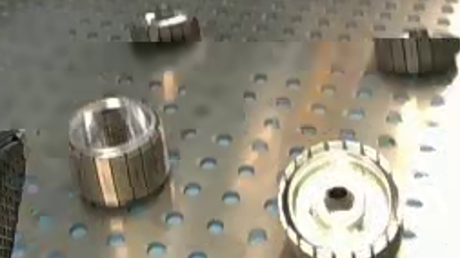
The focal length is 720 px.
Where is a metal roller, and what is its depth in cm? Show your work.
Pixel: (119, 155)
Endpoints: (108, 98), (126, 204)
Apparent size = sqrt((126 - 108)^2 + (204 - 98)^2) = 108 px
True size: about 4.1 cm
Distance = focal length * true size / apparent size = 720 * 4.1 / 108 = 27.3 cm
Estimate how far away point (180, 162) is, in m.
0.289
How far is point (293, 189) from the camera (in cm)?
22.9
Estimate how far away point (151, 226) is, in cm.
25.7
